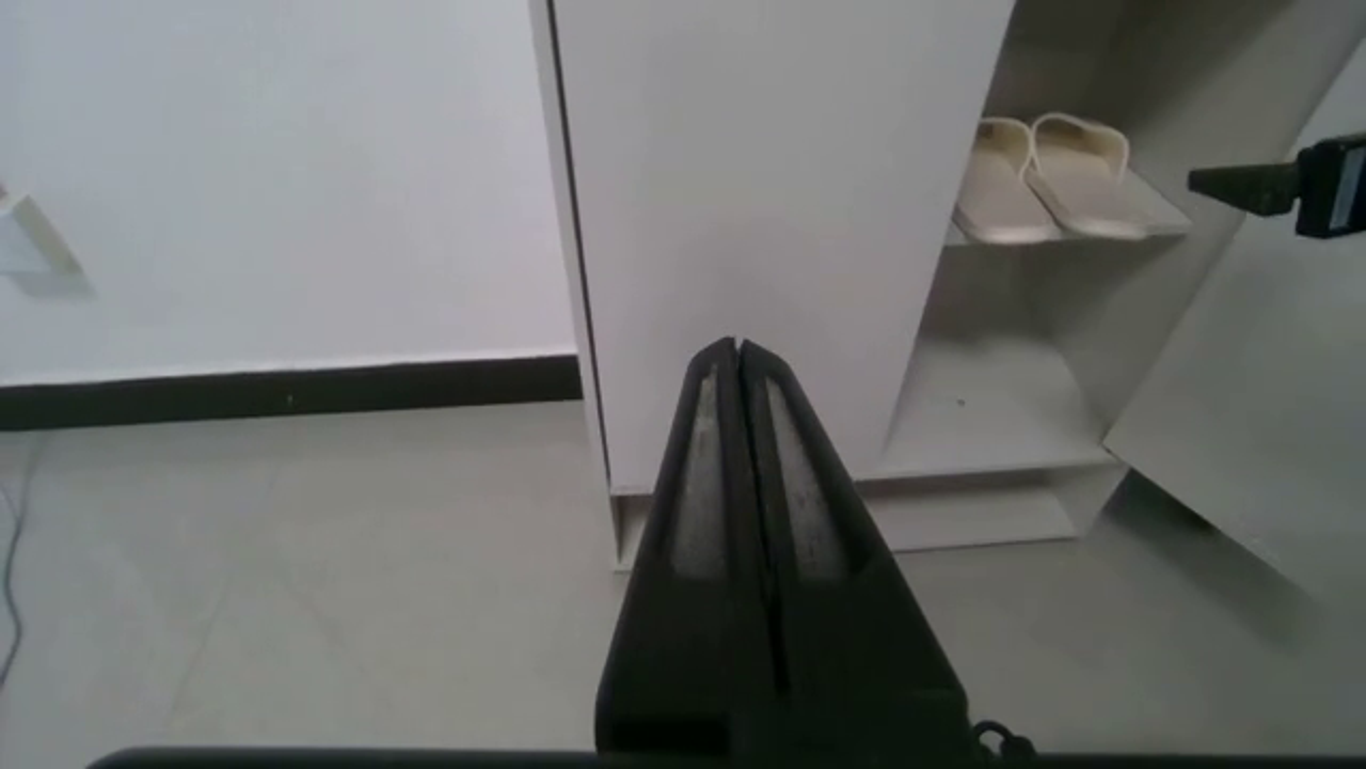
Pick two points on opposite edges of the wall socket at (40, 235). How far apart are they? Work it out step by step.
Real size ≈ 5.4 cm
Edges: (40, 208), (40, 272)
Size in the image = 272 - 208 = 64 px
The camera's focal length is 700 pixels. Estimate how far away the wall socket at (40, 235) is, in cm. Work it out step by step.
Distance from the camera = focal length * real size / size in the image = 700 * 5.4 / 64 = 59.1 cm
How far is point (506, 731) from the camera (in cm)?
52.9
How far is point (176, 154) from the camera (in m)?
0.556
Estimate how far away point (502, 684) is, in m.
0.552
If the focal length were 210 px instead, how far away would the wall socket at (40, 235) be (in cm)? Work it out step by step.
Distance from the camera = focal length * real size / size in the image = 210 * 5.4 / 64 = 17.7 cm
